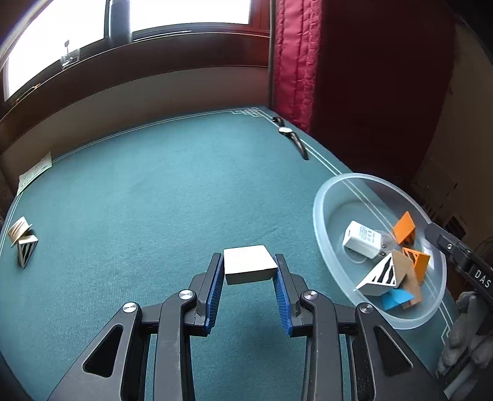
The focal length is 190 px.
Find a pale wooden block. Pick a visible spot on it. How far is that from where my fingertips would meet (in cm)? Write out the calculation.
Where the fingertips would meet: pixel (246, 258), depth ≈ 13.1 cm
Pale wooden block: pixel (247, 263), depth ≈ 11.0 cm
Forward = object depth − fingertip depth = 11.0 − 13.1 = -2.1 cm
Right of the fingertips ≈ 0.1 cm
Down from the fingertips ≈ -0.2 cm
Straight-line distance = √(forward² + right² + down²) = √((-2.1)² + 0.1² + (-0.2)²) = 2.1 cm
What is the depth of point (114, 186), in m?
0.245
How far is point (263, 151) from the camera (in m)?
0.327
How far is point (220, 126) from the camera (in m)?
0.391
